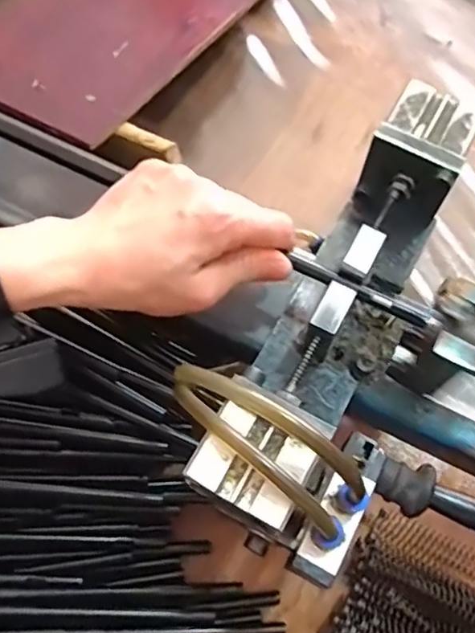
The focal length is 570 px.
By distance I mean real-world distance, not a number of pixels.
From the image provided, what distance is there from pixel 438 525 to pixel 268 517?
208 millimetres

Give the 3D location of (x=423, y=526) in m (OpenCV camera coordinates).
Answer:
(0.134, 0.152, 0.399)

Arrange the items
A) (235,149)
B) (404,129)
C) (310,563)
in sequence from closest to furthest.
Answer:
1. (310,563)
2. (404,129)
3. (235,149)

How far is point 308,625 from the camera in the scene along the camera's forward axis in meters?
0.371

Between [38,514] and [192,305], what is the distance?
0.187 metres

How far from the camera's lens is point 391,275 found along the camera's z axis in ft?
1.193

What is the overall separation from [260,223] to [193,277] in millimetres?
46

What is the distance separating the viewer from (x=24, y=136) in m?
0.378

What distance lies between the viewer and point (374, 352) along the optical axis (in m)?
0.355

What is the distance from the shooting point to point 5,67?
45.4cm

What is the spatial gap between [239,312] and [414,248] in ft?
0.401

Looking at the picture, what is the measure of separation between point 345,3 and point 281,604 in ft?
1.860

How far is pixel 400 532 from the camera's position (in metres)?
0.391

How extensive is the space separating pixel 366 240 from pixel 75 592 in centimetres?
28.2

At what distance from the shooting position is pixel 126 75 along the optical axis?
47.4cm

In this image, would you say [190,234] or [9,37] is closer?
[190,234]

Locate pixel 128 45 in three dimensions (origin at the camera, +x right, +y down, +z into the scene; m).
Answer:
(-0.092, -0.231, 0.494)

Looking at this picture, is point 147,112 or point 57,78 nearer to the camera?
point 57,78

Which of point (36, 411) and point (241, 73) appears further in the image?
point (241, 73)

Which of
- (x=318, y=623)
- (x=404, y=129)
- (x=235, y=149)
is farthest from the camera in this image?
(x=235, y=149)

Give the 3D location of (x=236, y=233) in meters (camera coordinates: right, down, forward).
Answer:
(0.000, -0.043, 0.296)

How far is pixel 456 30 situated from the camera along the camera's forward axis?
0.581m

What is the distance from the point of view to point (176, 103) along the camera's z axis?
546 mm
